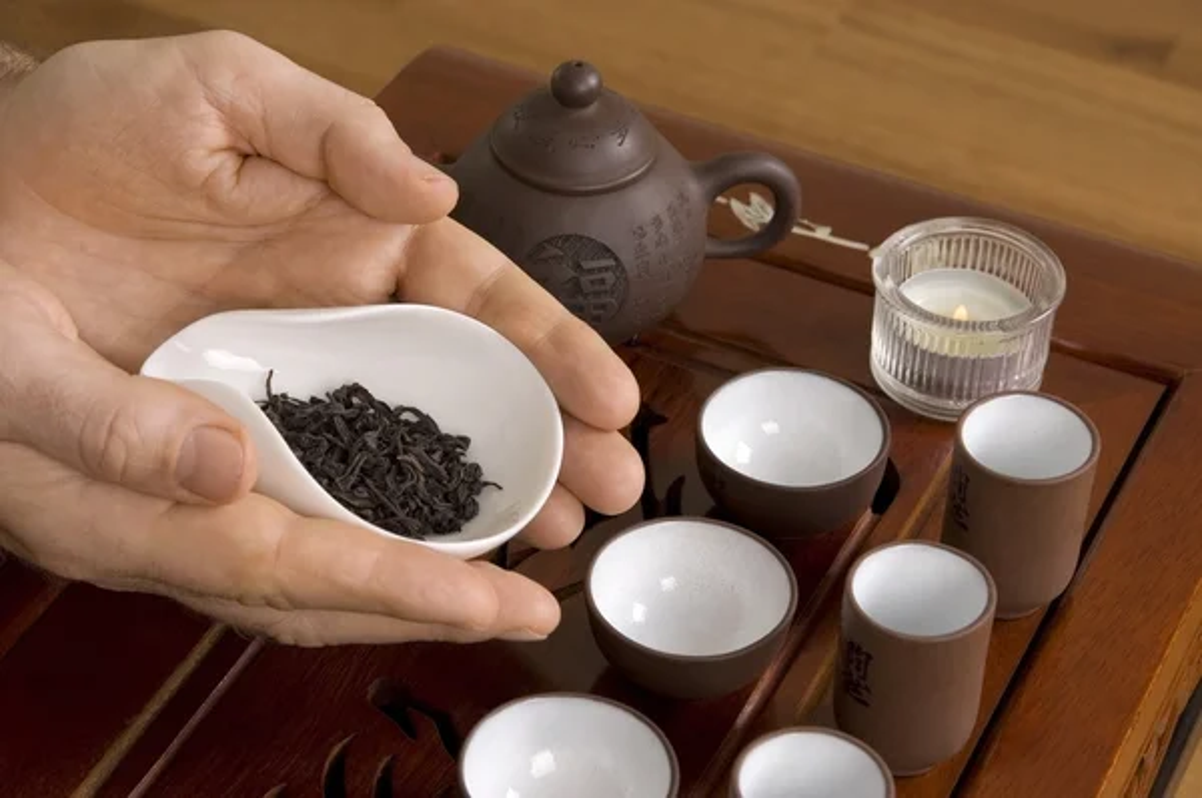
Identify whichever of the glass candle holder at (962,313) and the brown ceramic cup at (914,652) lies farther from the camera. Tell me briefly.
The glass candle holder is more distant.
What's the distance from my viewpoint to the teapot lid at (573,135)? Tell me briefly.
Roughly 705 mm.
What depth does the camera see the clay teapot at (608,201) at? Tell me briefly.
I'd say 705 mm.
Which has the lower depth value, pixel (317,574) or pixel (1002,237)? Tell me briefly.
Pixel (317,574) is nearer.
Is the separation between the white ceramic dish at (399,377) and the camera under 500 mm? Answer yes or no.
no
